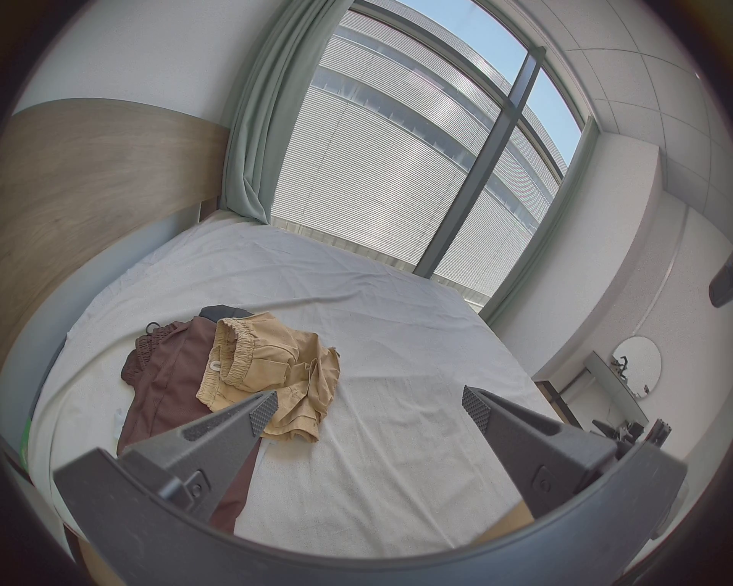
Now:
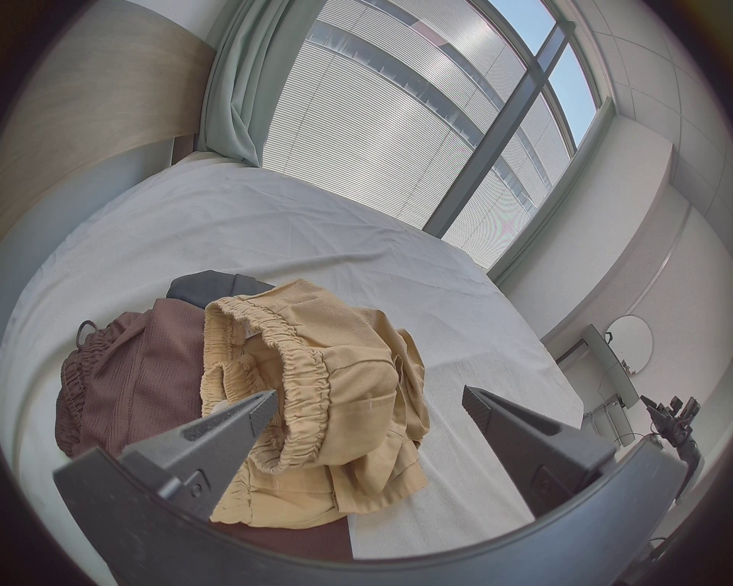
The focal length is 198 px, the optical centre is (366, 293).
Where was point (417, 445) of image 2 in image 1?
[319, 415]
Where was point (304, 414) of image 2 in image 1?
[241, 357]
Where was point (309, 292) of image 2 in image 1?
[266, 318]
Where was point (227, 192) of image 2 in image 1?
[240, 249]
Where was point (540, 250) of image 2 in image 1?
[533, 281]
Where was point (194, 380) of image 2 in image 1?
[207, 351]
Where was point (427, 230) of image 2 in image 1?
[418, 268]
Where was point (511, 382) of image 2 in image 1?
[451, 403]
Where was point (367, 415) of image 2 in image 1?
[268, 368]
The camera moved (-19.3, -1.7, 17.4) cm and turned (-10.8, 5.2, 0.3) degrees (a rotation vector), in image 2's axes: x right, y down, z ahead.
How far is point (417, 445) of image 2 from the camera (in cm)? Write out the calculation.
In image 1: (319, 415)
Lens distortion: too large to triangulate
Estimated depth ≈ 21.0 cm
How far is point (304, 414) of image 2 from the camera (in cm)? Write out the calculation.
In image 1: (241, 357)
Lens distortion: too large to triangulate
Estimated depth ≈ 10.1 cm
